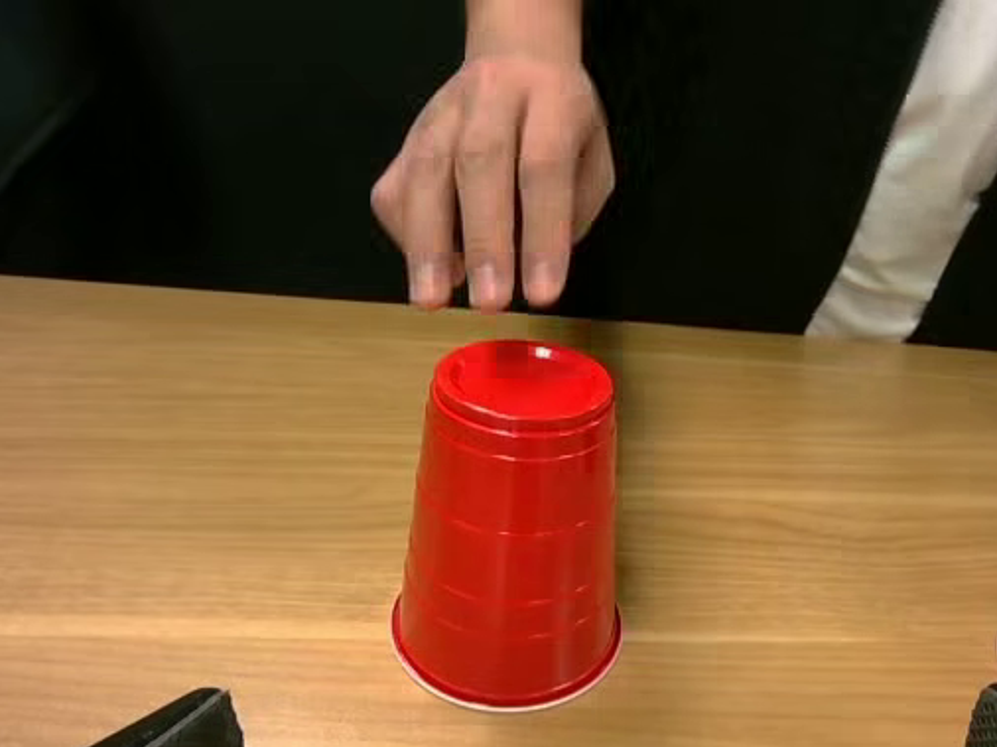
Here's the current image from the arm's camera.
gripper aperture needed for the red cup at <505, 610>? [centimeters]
7.0 cm

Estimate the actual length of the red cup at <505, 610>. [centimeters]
13.3 cm

